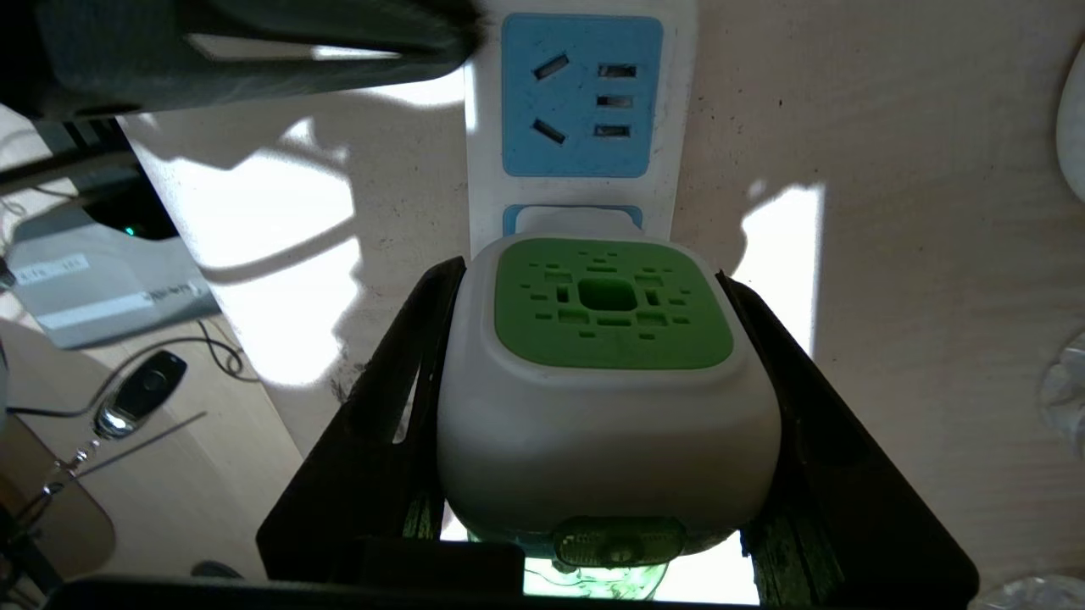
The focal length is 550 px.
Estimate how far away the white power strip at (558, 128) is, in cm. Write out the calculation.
Actual size ≈ 6.1 cm
Edges: (467, 128), (684, 128)
Size in pixels = 684 - 467 = 217 px
Distance = focal length × actual size / size in pixels = 550 × 6.1 / 217 = 15.5 cm
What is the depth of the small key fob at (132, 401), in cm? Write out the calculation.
Actual size ≈ 7.5 cm
Edges: (99, 435), (178, 357)
Size in pixels = √((178 - 99)² + (435 - 357)²) = 111 px
Distance = focal length × actual size / size in pixels = 550 × 7.5 / 111 = 37.2 cm
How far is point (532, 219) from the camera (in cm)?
15.8
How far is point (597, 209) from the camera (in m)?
0.160
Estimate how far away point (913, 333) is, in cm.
20.0
